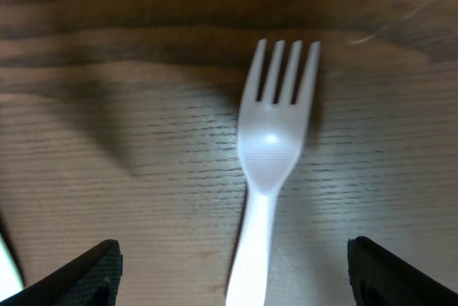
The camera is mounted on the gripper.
1. If I wanted my jaws lined up with the fork at pixel 272,123, how far would I slide sideways?
1.3 centimetres right
2. Robot, how far up or down in your own frame do you need to shift to line up with the fork at pixel 272,123?
a: 3.5 centimetres down
b: 3.5 centimetres up
b: 3.5 centimetres up
3. Along the tool's pointing axis, how far past the tip is the fork at pixel 272,123?
a: 1.5 centimetres
b: 3.1 centimetres
c: 6.4 centimetres
d: 13.2 centimetres
b: 3.1 centimetres
